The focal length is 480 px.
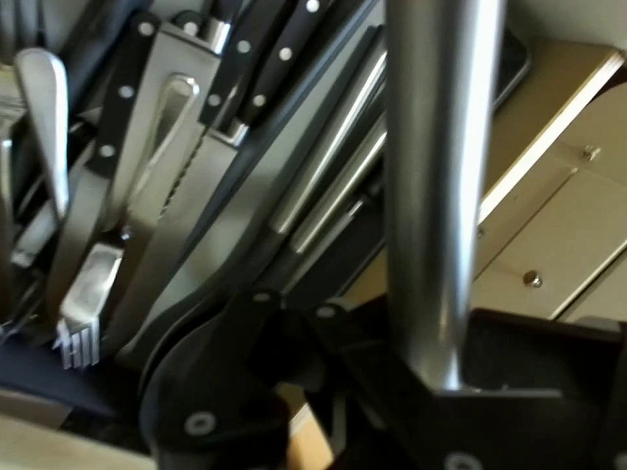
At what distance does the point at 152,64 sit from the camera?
291 millimetres

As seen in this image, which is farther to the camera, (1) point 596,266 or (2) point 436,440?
(1) point 596,266

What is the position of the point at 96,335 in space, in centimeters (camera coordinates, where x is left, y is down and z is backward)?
(15.6, 7.3, -35.5)

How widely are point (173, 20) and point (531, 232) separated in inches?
30.18

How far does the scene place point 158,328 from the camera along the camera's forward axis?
384 mm

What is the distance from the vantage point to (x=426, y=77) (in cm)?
9.7

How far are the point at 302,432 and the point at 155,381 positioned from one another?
121 mm

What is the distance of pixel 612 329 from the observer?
0.379ft

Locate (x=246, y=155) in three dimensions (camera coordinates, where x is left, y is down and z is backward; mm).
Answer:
(46, -55, -331)

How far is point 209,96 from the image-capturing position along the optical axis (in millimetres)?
308

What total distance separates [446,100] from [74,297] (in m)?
0.312

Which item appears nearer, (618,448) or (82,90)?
(618,448)

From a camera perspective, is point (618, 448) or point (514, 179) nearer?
point (618, 448)

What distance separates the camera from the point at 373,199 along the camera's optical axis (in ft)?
1.163

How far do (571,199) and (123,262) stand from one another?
779 mm

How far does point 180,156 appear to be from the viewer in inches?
12.46

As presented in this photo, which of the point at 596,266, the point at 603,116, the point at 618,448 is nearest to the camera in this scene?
the point at 618,448

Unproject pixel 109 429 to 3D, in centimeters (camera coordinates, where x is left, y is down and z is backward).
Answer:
(14.3, 13.7, -34.5)

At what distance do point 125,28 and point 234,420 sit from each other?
266mm

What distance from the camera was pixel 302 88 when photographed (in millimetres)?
302

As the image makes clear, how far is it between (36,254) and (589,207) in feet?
2.677

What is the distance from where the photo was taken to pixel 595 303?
0.735 m

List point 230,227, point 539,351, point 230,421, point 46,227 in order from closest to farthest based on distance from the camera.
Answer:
point 230,421
point 539,351
point 46,227
point 230,227
